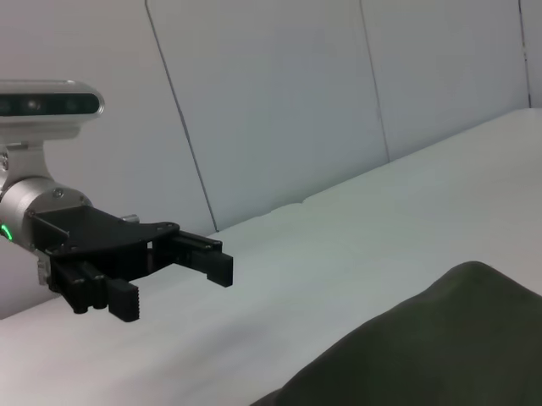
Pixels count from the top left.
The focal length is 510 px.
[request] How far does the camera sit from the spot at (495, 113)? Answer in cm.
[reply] 114.5
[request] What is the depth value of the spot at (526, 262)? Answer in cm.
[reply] 53.5
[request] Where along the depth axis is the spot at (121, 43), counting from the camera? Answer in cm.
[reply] 79.7
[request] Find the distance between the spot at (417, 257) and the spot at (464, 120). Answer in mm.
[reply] 609
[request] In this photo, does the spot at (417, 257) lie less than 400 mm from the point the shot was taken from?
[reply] No
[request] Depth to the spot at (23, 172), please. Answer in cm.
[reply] 41.8
